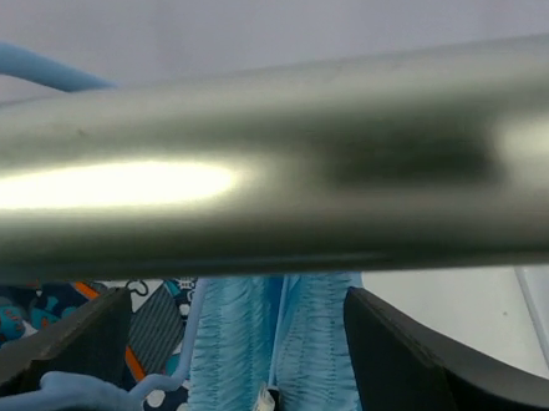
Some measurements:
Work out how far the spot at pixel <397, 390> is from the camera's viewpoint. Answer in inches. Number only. 3.8
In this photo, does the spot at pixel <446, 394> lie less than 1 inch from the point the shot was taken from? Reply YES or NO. NO
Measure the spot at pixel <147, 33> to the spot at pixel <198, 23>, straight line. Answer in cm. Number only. 4.6
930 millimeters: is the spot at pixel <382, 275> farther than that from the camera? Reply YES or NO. NO
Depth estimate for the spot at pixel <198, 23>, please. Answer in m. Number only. 0.435
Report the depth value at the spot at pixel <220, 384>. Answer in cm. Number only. 23.3
